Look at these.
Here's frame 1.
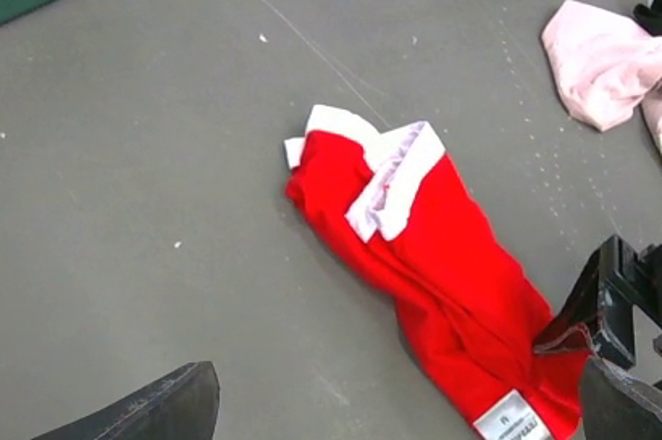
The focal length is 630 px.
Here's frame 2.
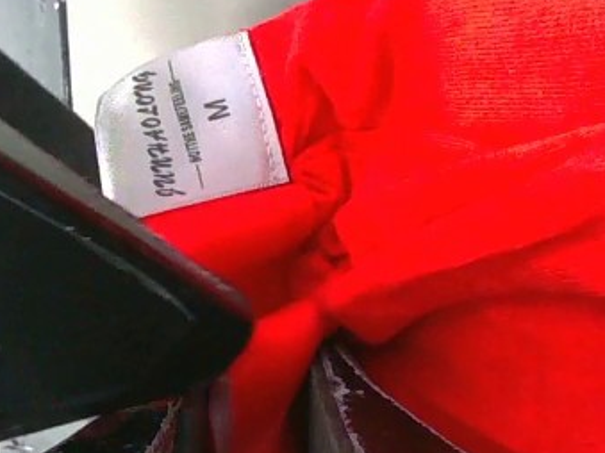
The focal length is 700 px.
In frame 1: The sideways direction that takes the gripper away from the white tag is left.
